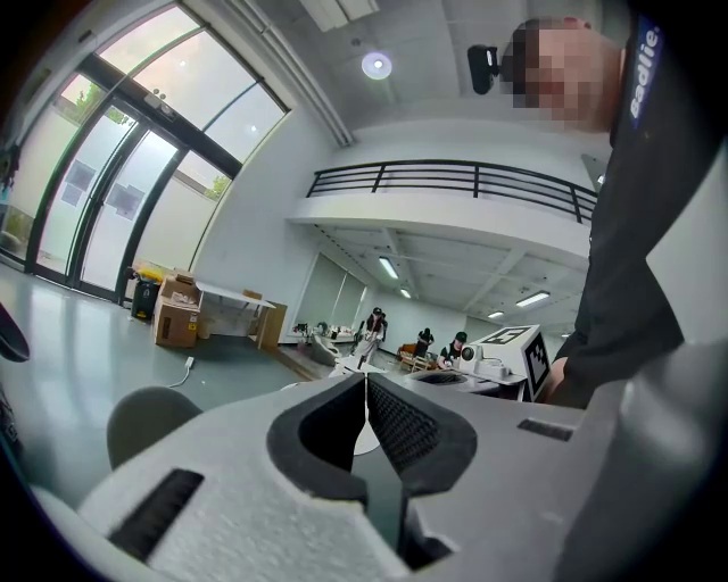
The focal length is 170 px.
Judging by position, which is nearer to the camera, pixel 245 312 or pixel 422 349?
pixel 245 312

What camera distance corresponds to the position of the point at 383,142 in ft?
9.546

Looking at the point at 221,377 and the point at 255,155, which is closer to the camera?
the point at 221,377

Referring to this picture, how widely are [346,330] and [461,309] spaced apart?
403.9cm

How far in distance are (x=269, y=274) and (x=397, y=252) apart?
246.5 cm

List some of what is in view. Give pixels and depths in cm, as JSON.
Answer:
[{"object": "black balcony railing", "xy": [455, 179], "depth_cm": 203.3}]

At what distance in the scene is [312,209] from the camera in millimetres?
2779

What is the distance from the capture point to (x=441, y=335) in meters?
5.387

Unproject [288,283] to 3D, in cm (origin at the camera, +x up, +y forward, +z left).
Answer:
(16.6, 353.0, 163.5)

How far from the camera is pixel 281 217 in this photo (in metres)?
2.955

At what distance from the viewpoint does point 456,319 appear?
5334 mm

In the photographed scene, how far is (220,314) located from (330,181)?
10.406 ft

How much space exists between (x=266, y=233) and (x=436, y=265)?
11.244ft

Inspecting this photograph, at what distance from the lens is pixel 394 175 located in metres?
2.511

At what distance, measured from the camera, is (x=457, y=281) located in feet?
12.825

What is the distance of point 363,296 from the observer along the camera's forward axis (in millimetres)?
6546

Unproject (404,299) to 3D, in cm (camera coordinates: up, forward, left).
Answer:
(-29.8, 612.4, -144.4)

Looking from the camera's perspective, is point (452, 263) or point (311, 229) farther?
point (311, 229)
